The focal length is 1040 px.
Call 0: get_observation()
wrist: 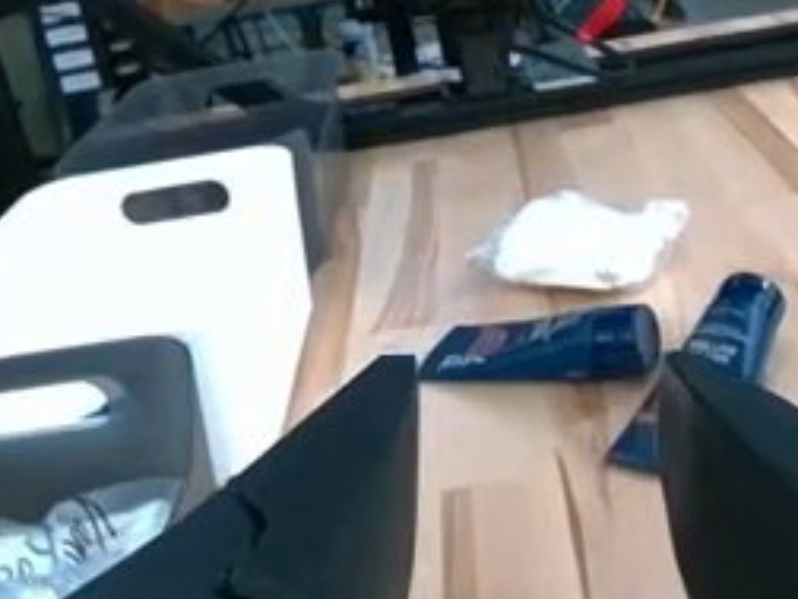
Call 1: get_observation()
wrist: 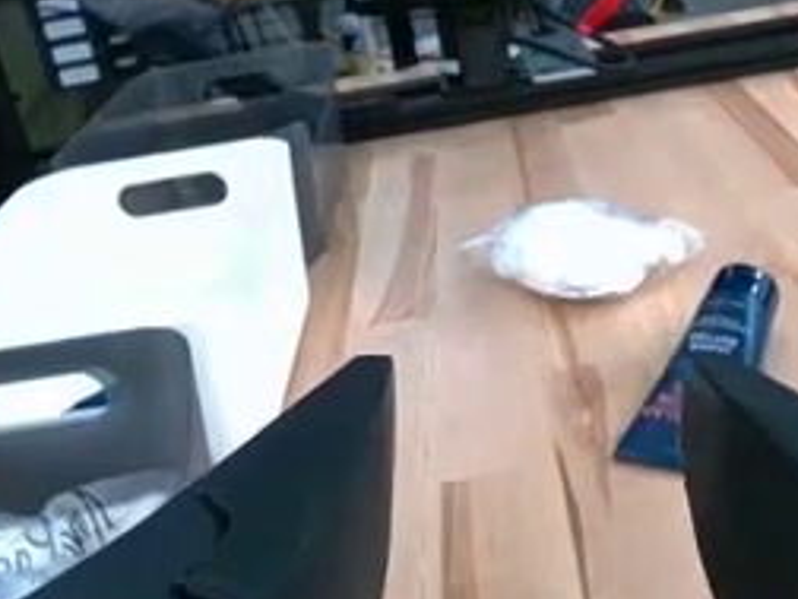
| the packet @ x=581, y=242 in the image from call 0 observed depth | 508 mm. |
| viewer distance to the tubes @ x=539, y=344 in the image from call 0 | 433 mm. |
